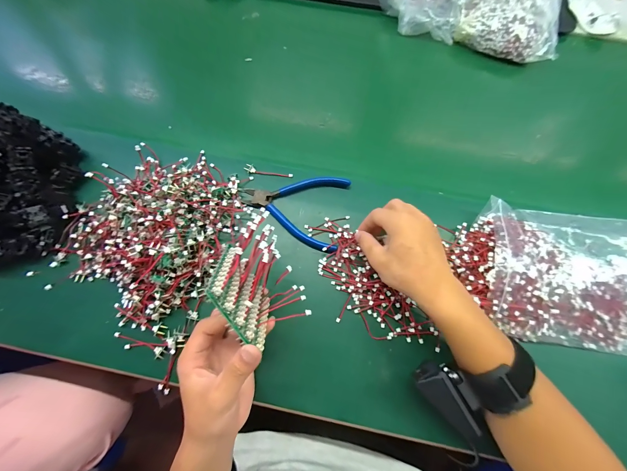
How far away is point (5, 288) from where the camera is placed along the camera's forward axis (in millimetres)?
357

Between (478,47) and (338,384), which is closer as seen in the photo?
(338,384)

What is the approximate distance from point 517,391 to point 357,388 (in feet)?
0.49

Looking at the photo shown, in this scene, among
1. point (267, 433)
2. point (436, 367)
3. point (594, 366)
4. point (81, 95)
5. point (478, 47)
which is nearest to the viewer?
point (436, 367)

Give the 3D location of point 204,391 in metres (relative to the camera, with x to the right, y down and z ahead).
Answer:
(-0.095, 0.136, 0.234)

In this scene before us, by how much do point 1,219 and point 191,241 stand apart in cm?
22.3

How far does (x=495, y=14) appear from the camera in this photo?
0.46 meters

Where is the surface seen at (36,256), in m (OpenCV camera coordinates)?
(-0.345, 0.027, 0.335)

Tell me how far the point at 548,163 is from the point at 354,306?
1023 millimetres

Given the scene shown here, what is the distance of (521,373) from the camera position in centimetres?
22.8

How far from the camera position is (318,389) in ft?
0.98

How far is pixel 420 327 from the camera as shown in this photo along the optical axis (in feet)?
1.04

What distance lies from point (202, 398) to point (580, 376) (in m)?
0.46

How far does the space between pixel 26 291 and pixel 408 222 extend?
50.0 cm

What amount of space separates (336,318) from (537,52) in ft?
1.82

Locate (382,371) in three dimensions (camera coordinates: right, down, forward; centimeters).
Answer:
(7.9, 15.5, 30.6)

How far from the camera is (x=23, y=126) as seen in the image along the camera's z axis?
325mm

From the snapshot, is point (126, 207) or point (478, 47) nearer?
point (126, 207)

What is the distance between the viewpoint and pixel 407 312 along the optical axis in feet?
1.05

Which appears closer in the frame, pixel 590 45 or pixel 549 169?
pixel 590 45

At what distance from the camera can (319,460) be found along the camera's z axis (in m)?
0.39

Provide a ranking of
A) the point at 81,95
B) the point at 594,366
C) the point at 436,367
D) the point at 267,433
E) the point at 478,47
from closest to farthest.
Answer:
the point at 436,367
the point at 594,366
the point at 267,433
the point at 478,47
the point at 81,95

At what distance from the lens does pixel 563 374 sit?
1.179ft
